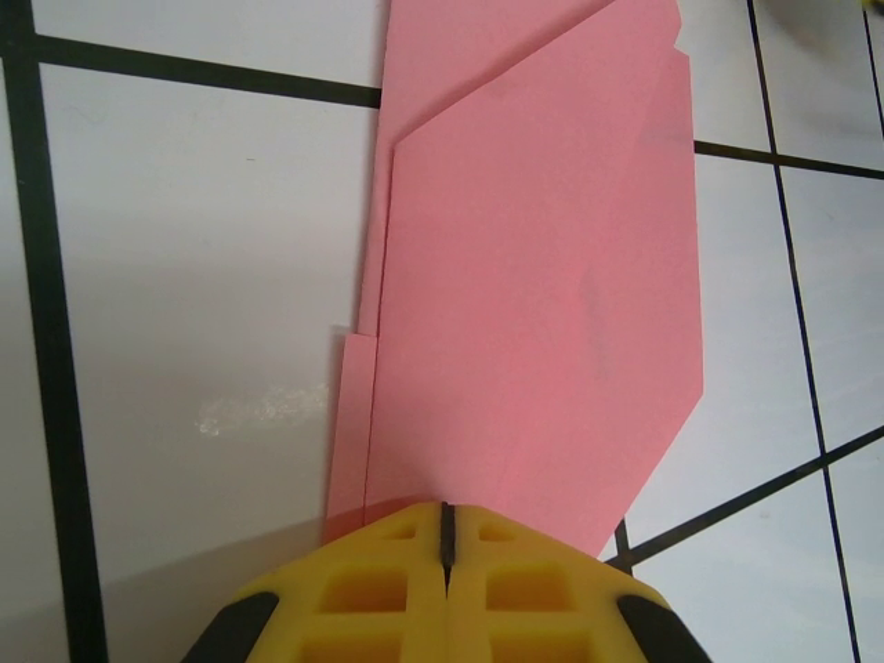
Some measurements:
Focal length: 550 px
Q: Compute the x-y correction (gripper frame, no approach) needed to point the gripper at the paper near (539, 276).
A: Go 1.9 cm to the right and 3.3 cm up.
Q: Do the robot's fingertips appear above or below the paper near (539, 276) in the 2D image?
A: In the 2D image, the robot's fingertips are below the paper near (539, 276).
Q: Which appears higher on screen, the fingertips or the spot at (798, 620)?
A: The fingertips are higher in the photo.
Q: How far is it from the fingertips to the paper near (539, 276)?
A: 5.3 cm, roughly.
